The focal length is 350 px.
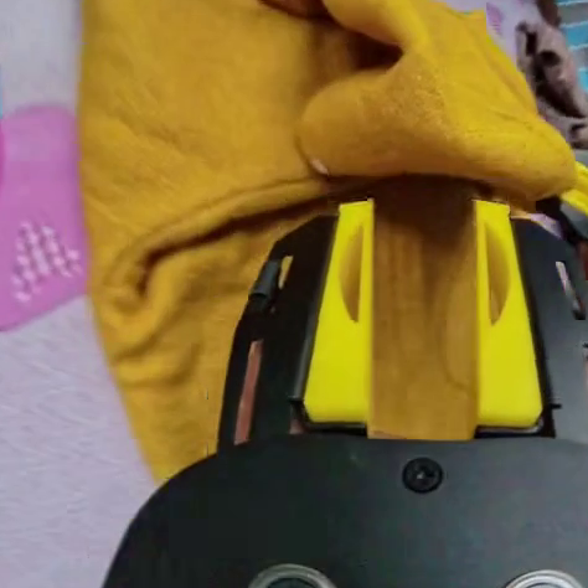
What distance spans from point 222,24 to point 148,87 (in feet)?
0.314

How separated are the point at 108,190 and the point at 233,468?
20.8 cm

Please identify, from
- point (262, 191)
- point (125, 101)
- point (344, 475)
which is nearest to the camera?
point (344, 475)

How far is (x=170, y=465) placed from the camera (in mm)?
273

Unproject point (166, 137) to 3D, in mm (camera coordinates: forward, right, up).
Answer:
(219, -91, 98)

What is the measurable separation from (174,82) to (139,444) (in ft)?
0.878

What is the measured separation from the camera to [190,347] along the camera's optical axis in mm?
271

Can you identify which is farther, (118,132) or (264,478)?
(118,132)

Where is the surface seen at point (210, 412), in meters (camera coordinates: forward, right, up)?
(0.282, -0.070, -0.095)

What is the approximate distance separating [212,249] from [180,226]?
1.28 inches

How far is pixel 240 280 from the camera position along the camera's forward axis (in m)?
0.285

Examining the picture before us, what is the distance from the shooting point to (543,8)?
0.668 meters

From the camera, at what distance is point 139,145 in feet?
0.696

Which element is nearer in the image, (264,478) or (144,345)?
(264,478)

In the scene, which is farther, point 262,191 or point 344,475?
point 262,191

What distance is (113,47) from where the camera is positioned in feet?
0.606

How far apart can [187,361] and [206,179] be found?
0.438ft

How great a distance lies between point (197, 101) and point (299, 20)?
0.136 meters

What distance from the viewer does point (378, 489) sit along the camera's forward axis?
0.053 meters

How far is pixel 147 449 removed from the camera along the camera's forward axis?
0.268 m

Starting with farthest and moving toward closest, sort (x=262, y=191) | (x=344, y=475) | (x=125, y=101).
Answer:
(x=262, y=191)
(x=125, y=101)
(x=344, y=475)

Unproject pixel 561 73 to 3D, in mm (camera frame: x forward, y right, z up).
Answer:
(501, 567, 475)

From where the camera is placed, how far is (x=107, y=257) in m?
0.219
